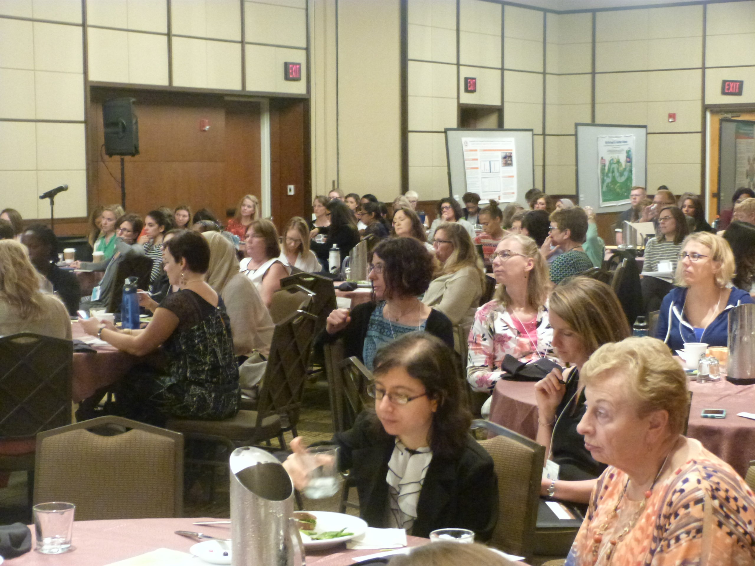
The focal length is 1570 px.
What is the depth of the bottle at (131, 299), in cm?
797.6
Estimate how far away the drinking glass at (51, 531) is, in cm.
342.1
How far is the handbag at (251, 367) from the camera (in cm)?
764.2
